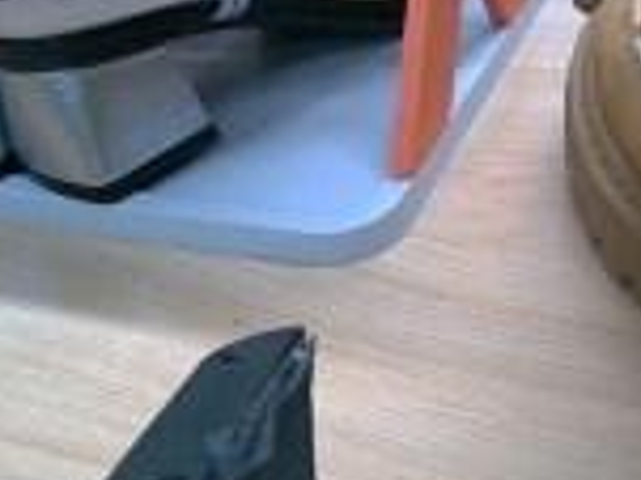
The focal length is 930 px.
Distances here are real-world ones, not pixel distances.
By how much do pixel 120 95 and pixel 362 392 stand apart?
12.4 centimetres

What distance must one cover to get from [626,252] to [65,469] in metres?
0.15

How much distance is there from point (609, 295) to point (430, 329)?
0.165ft

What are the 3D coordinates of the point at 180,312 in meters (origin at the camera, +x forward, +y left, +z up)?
(0.276, 0.039, -0.021)

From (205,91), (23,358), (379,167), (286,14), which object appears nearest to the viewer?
(23,358)

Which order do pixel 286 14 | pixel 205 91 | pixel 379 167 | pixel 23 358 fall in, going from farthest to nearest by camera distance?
pixel 205 91, pixel 286 14, pixel 379 167, pixel 23 358

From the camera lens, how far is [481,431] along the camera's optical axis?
0.711 ft

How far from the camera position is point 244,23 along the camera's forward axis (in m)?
0.33

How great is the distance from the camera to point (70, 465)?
9.27 inches

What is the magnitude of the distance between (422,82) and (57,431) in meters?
0.14

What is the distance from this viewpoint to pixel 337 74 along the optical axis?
1.175ft

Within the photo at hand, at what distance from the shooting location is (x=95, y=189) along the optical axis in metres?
0.30

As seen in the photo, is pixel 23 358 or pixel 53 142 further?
pixel 53 142

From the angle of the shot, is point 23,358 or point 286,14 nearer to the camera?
point 23,358

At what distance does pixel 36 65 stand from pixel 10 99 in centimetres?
2.1

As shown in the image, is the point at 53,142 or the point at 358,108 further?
the point at 358,108

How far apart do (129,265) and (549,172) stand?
0.444 ft

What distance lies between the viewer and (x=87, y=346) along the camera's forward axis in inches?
10.66

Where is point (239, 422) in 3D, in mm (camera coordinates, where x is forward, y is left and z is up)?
(82, 7, -16)

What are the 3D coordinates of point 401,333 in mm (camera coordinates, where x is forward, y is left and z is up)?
(250, -22, -25)

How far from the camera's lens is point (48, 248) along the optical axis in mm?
313

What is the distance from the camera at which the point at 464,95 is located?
326 mm

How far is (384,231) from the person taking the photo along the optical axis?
0.908ft
